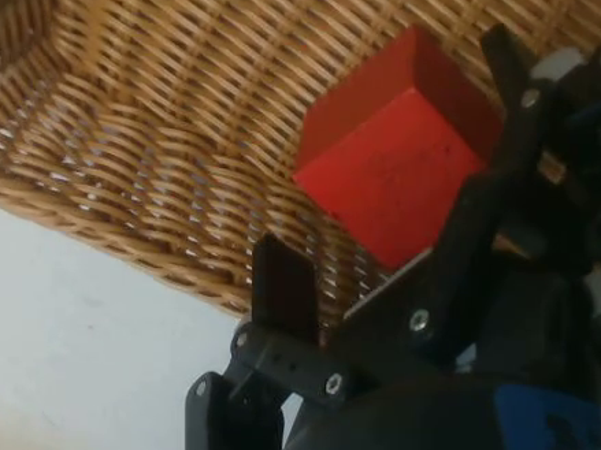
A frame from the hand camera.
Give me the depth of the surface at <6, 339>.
Around 42.1 centimeters.

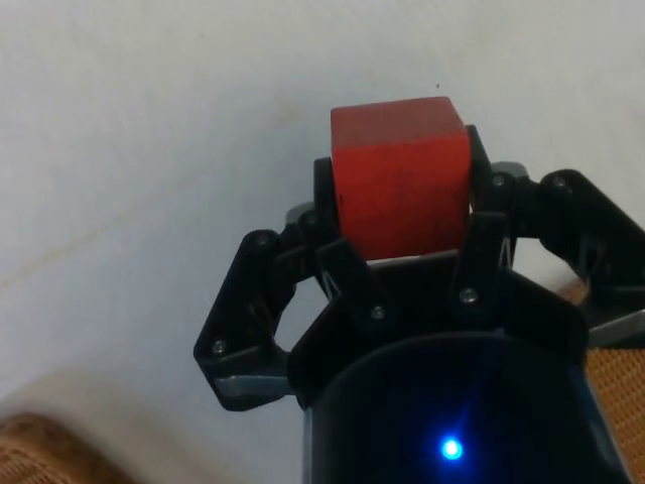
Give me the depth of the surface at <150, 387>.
Around 50.4 centimeters.

